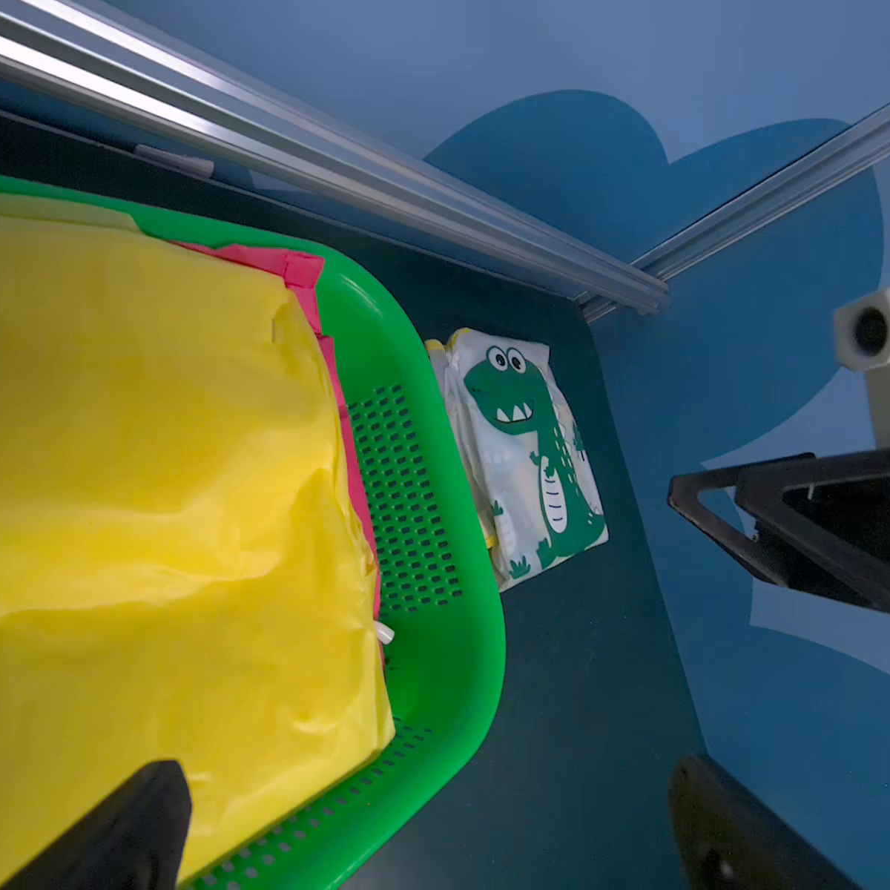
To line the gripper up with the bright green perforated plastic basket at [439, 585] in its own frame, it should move 0.2 cm right and 11.0 cm down.
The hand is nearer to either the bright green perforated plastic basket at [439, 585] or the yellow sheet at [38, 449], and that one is the yellow sheet.
